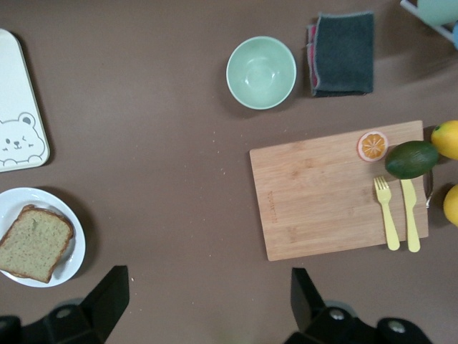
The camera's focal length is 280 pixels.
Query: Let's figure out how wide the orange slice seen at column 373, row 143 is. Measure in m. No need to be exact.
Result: That'd be about 0.06m.
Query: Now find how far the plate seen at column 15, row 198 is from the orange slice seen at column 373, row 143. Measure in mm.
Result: It's about 732mm.
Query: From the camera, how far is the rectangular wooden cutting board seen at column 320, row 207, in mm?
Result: Looks like 558mm.
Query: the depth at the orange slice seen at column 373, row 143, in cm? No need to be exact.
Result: It's roughly 52cm from the lens.
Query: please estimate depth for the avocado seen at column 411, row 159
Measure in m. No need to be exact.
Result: The depth is 0.48m.
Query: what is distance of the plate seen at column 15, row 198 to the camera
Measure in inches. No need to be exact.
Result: 23in or so.
